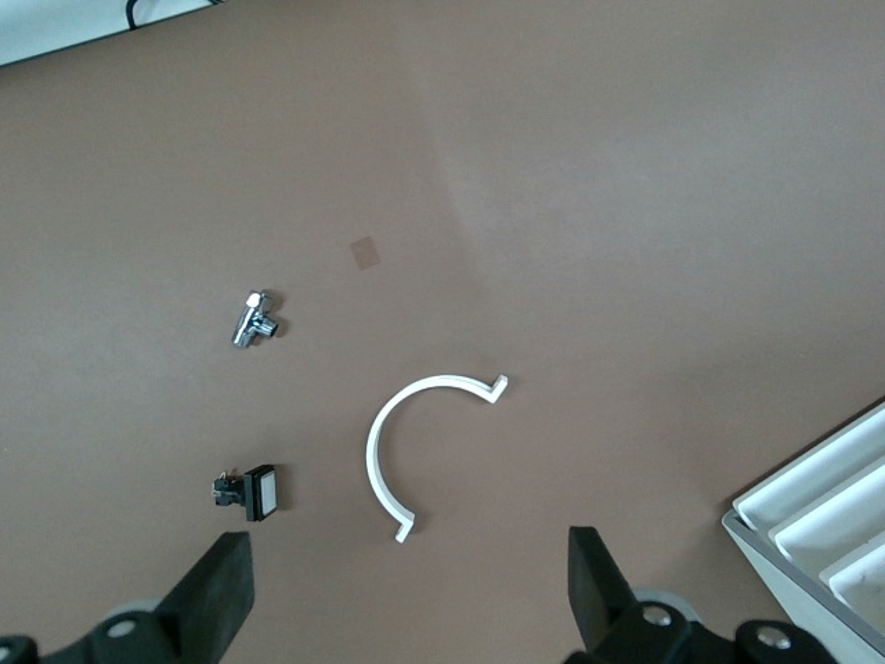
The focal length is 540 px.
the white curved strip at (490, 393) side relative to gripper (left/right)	right
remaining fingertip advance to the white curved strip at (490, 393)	0.369 meters
